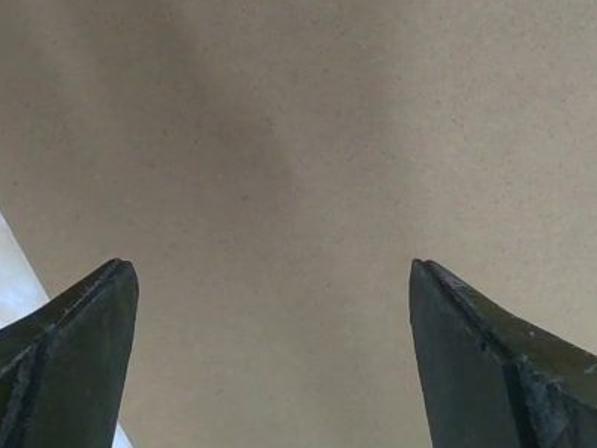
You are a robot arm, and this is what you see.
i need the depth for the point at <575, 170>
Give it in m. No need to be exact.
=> About 0.20m.
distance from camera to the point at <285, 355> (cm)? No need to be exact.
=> About 24cm.
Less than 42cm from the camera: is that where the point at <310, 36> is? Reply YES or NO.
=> YES.
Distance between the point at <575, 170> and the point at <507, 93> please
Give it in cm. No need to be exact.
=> About 4cm.
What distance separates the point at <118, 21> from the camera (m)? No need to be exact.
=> About 0.18m.
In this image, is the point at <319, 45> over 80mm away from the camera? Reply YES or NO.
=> YES.
